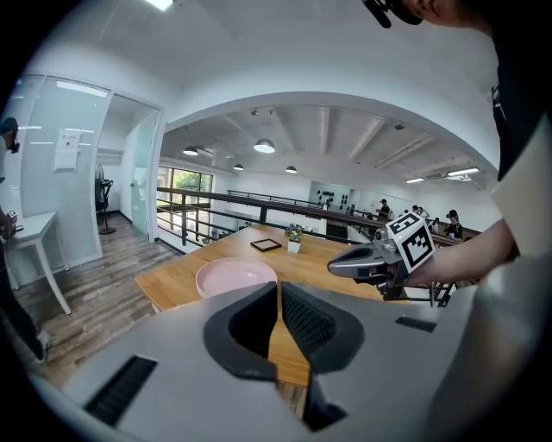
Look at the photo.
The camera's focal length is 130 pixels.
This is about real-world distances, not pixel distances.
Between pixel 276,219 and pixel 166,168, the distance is 514 centimeters.
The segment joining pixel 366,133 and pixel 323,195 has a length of 334 centimeters.
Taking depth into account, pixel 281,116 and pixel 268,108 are 59 centimeters apart.
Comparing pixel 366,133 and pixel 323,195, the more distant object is pixel 323,195.
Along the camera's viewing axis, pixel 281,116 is 331 centimeters out.
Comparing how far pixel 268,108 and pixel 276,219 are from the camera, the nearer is pixel 268,108.
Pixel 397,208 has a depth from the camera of 482 centimeters.
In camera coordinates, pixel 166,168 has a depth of 390 centimeters.
